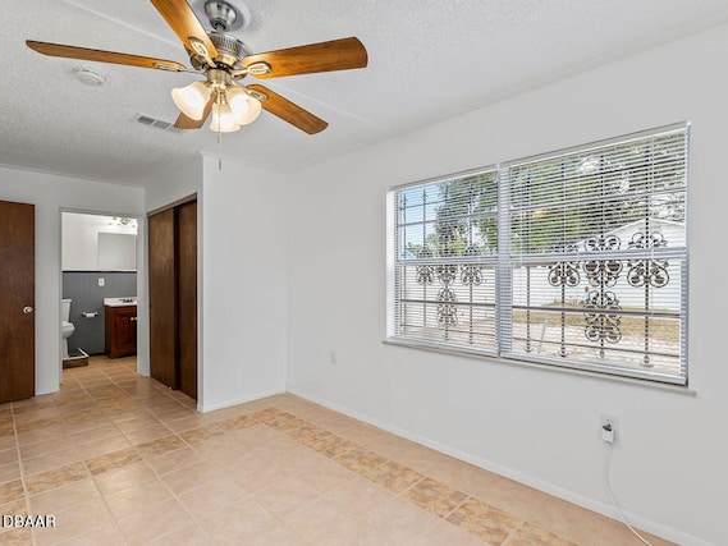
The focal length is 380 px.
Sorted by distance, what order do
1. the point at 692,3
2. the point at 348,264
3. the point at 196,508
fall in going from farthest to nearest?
the point at 348,264
the point at 196,508
the point at 692,3

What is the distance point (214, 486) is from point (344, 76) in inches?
99.6

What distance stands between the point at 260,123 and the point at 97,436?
8.96ft

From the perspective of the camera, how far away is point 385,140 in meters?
3.19

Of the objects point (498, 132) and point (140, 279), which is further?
point (140, 279)

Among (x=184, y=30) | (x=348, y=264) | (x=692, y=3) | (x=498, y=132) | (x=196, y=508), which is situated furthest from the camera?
(x=348, y=264)

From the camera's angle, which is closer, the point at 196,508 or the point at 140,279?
the point at 196,508

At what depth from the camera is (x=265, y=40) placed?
71.6 inches

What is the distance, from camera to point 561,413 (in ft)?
7.31

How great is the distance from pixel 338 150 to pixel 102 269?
4823 millimetres

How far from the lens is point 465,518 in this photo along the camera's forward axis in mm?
2043

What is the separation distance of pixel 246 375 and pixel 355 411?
120 centimetres

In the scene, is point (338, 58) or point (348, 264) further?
point (348, 264)

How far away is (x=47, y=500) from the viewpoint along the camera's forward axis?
212 cm

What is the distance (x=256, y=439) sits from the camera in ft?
9.75

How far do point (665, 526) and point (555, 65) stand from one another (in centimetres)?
239

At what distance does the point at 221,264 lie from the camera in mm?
3664

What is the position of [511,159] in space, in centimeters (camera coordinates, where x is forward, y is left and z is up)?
(246, -93, 72)

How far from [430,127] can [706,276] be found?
189cm

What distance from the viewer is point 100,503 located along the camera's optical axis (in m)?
2.12

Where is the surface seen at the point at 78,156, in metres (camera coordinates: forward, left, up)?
(3.54, 2.66, 1.09)

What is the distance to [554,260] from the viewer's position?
2311 millimetres

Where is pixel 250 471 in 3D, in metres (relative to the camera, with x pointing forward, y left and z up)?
(2.49, 0.74, -1.29)
